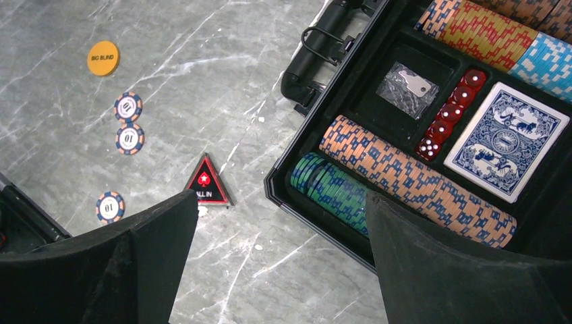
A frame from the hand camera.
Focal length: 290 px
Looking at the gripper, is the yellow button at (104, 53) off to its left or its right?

Left

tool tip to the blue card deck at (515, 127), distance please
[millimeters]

Roughly 237 mm

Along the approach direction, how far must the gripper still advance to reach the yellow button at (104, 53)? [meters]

Roughly 0.276 m

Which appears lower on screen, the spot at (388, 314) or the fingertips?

The spot at (388, 314)

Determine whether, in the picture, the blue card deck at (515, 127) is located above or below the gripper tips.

Above

